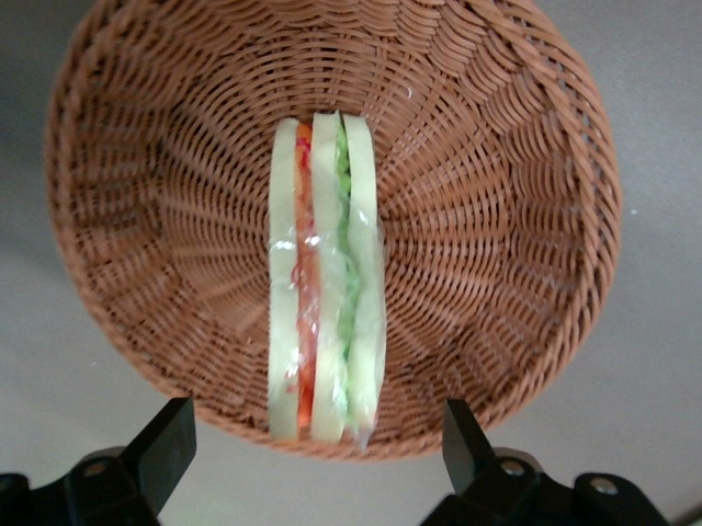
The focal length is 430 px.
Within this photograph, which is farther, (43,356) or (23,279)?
(43,356)

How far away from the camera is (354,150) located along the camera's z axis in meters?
0.204

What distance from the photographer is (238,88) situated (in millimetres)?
228

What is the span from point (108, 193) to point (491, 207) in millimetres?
218

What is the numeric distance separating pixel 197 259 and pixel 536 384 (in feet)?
0.718

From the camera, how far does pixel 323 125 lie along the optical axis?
0.207 meters

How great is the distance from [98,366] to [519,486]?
36.2 centimetres

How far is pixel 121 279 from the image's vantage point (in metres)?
0.263

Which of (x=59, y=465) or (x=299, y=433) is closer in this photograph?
(x=299, y=433)

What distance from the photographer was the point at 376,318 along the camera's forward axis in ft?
0.634

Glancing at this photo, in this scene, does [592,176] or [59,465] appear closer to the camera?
[592,176]

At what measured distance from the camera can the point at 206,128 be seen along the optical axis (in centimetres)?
24.1

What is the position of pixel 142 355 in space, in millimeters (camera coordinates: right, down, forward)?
(-137, 56, 273)

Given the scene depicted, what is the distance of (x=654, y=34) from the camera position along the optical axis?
204mm

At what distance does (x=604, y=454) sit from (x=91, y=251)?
0.387 meters

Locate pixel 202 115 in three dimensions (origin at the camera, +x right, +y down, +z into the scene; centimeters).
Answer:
(-8.5, -8.6, 23.8)

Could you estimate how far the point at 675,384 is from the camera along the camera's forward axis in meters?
0.289

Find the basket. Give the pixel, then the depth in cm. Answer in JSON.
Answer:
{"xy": [494, 164], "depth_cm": 22.6}

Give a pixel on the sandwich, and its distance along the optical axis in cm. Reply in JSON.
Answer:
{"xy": [326, 279], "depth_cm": 18.7}
